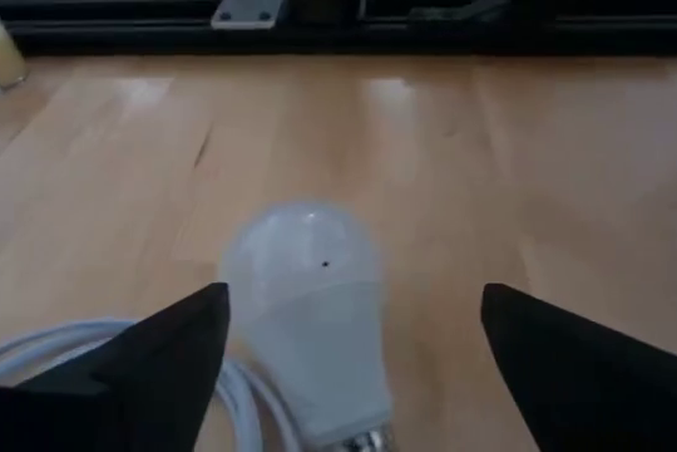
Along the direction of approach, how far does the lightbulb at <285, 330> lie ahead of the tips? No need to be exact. 0.02 meters
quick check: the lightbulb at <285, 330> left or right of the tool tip left
